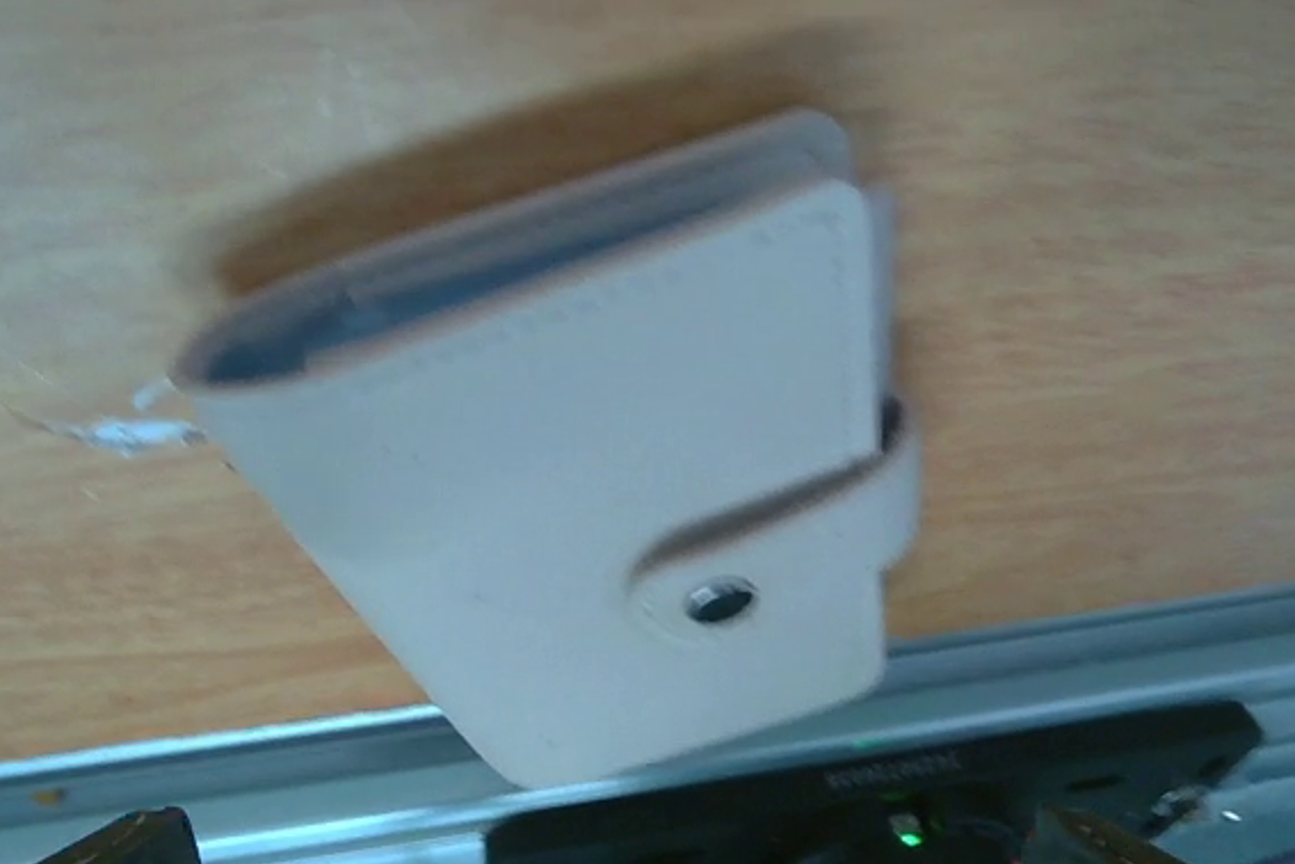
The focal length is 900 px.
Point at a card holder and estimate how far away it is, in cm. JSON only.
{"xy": [588, 408], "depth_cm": 10.1}
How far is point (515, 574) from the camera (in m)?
0.118
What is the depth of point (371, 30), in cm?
8.8
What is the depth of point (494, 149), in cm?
9.9
